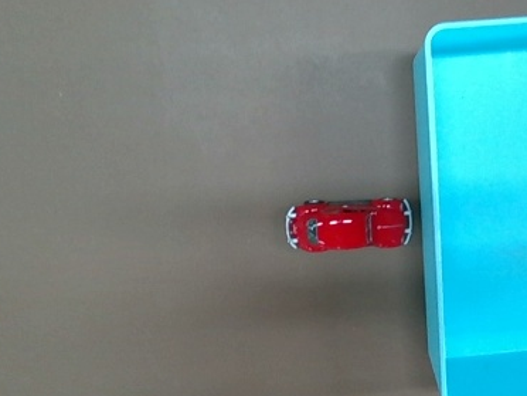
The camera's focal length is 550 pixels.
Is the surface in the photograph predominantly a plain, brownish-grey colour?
Yes, the surface is predominantly a plain, brownish-grey colour.

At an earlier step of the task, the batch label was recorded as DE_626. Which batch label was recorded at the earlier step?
DE_626.

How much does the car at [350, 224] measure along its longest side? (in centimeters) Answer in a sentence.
The real-world length of the car at [350, 224] comes to approximately 11 centimetres.

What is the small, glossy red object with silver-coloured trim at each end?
It is a toy car.

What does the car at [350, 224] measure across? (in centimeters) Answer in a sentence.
The width of the car at [350, 224] is 4 centimetres.

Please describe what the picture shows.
The picture shows a red toy car seen from above on a brownish-grey surface, beside a light blue tray at the right edge.

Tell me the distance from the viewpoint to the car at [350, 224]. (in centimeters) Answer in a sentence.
In this image, the depth of the car at [350, 224] is roughly 49 centimetres.

